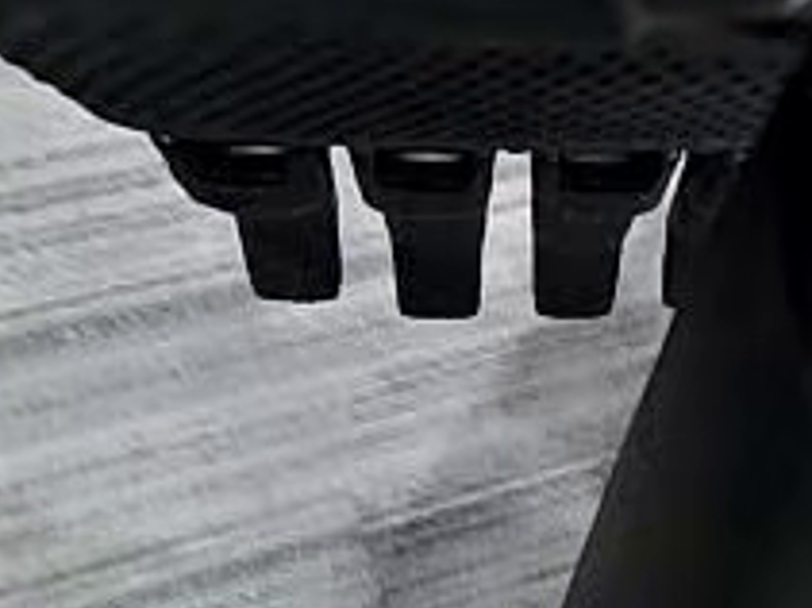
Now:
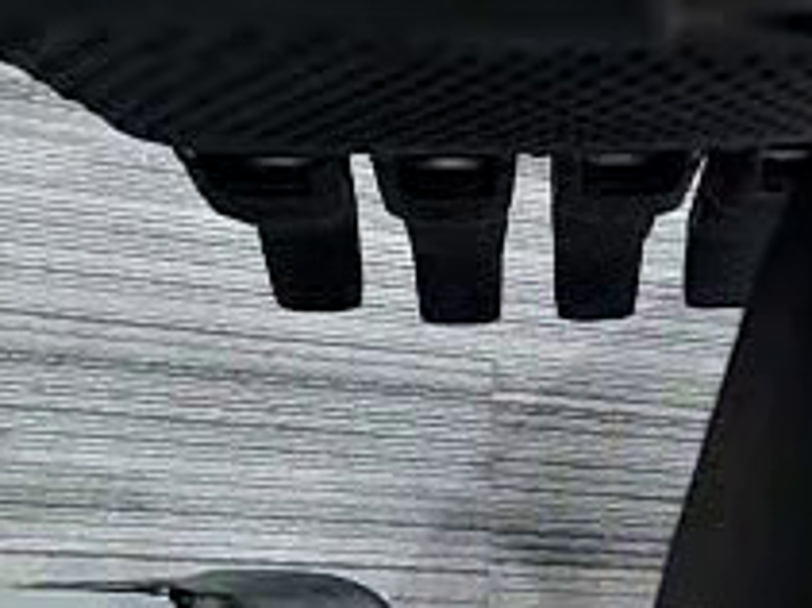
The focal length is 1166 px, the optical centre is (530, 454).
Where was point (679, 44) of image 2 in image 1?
on the gripper
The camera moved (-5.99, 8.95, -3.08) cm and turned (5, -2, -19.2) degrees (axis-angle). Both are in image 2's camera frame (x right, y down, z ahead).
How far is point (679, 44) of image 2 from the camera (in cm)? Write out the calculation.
Same point in image 1: it moves with the camera, so can't triangulate
Depth by eye: about 7.3 cm
